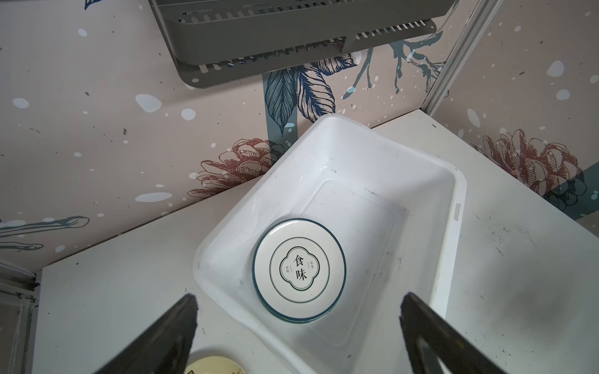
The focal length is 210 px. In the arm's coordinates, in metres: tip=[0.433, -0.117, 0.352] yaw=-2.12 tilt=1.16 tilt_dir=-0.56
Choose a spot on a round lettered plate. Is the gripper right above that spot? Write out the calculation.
Round lettered plate: pixel (298, 271)
Where the gripper would land: (290, 345)
Offset right in the picture ≈ 0.015 m
Offset up in the picture ≈ 0.118 m
Picture right, in the arm's axes = (cos(yaw), sin(yaw)) = (cos(-2.12), sin(-2.12)) = (-0.522, -0.853)
Picture up, in the arm's axes = (-sin(yaw), cos(yaw)) = (0.853, -0.522)
Move = offset right · picture right + offset up · picture up = 0.015 · (-0.522, -0.853) + 0.118 · (0.853, -0.522) = (0.093, -0.074) m
Target = tip + move = (0.433, -0.117) + (0.093, -0.074) = (0.526, -0.191) m
Length of the move = √(0.093² + (-0.074)²) = 0.119 m
Lined up (within 0.02 m)? 0.119 ≥ 0.02, so no
